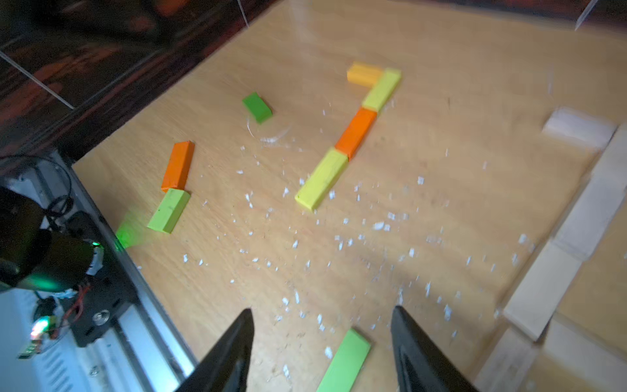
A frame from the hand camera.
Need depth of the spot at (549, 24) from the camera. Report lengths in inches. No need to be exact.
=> 15in.
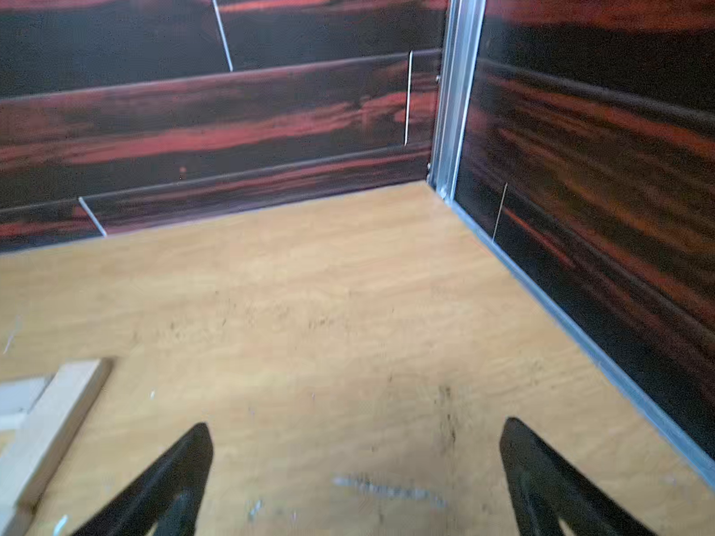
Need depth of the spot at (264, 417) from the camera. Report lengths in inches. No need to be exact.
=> 8in.
